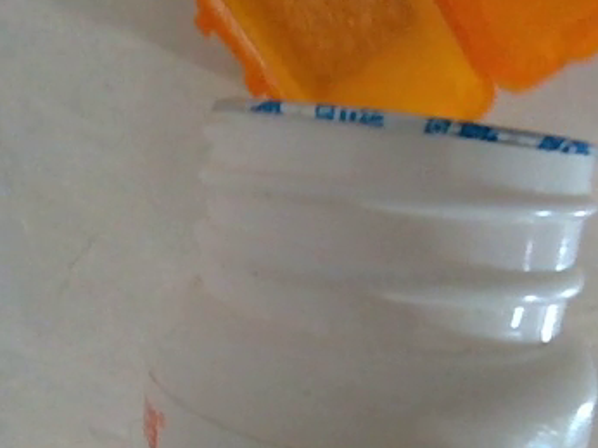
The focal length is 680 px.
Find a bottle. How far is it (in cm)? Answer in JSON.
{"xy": [368, 407], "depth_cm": 5.9}
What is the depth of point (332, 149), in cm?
5.9
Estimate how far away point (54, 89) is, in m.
0.115
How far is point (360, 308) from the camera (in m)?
0.061
